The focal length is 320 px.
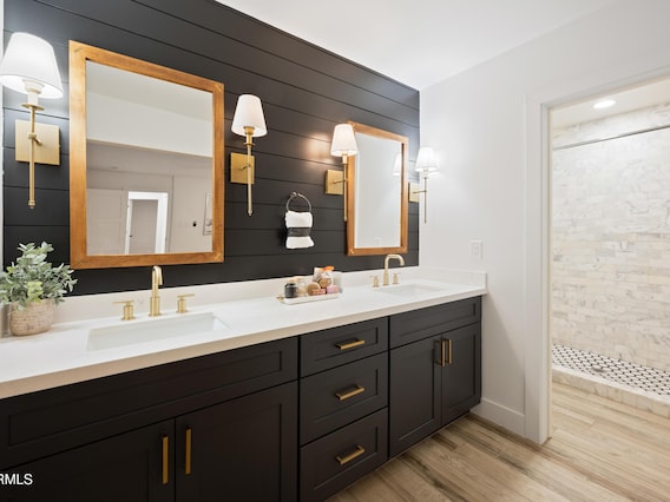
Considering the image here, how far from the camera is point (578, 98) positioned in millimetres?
1853

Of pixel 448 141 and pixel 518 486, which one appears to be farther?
pixel 448 141

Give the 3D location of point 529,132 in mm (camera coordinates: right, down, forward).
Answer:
(1220, -747, 2028)

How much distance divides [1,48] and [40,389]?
4.20ft

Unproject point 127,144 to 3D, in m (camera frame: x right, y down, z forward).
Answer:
(-0.94, -0.49, 1.42)

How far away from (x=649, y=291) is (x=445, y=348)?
2346mm

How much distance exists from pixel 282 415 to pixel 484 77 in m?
2.49

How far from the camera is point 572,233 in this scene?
134 inches

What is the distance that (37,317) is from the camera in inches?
44.3

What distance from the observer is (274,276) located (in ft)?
6.16

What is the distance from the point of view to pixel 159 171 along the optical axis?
4.93 ft

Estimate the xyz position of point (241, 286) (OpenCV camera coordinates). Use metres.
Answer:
(-0.52, 0.20, 1.73)

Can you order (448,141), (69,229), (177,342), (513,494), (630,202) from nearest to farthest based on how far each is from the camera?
(177,342) → (69,229) → (513,494) → (448,141) → (630,202)

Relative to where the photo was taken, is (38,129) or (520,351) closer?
(38,129)

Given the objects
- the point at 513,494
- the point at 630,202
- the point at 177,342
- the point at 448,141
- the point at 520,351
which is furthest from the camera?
the point at 630,202

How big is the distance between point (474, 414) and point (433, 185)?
1.73 metres

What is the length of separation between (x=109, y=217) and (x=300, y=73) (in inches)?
54.5

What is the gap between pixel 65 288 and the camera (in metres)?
1.28

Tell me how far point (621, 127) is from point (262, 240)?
137 inches

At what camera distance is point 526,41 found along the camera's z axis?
2037 millimetres

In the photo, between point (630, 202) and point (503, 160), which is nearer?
point (503, 160)

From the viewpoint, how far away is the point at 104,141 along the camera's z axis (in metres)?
1.36

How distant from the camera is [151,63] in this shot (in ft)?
4.85
